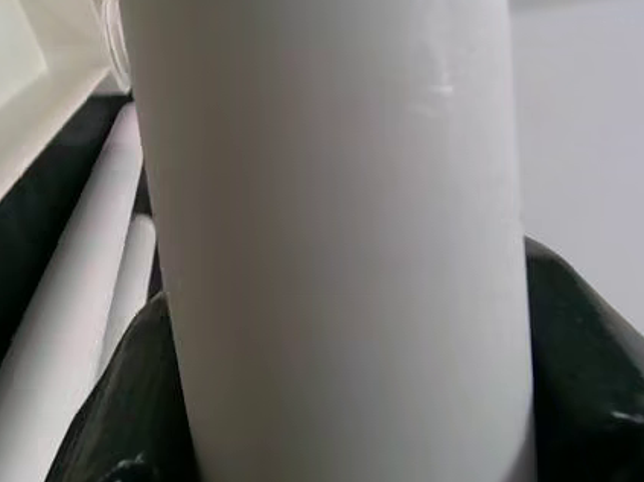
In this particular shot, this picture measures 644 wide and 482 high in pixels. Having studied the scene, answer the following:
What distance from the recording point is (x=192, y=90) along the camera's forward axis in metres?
0.054

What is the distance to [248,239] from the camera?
0.054m

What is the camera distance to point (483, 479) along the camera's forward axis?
0.059m

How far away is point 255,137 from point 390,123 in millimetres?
12

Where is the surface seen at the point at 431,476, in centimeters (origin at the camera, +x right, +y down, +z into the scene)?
(1.0, 2.1, 5.7)

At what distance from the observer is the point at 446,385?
0.056 metres

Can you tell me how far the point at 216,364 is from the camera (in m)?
0.058

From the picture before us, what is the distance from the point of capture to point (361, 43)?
5.1cm

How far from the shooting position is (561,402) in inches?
2.32

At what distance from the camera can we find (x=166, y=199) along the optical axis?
0.192ft

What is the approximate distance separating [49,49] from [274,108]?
0.877 ft

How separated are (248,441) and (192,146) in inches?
1.09

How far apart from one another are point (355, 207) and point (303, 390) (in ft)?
0.055

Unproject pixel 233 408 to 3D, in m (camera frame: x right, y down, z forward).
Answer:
(-0.008, 0.015, 0.057)

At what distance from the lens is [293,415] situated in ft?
0.182

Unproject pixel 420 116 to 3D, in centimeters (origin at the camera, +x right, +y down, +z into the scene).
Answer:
(0.9, -1.1, 5.4)

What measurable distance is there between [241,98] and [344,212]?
0.043 feet

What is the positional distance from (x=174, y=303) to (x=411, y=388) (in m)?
0.024
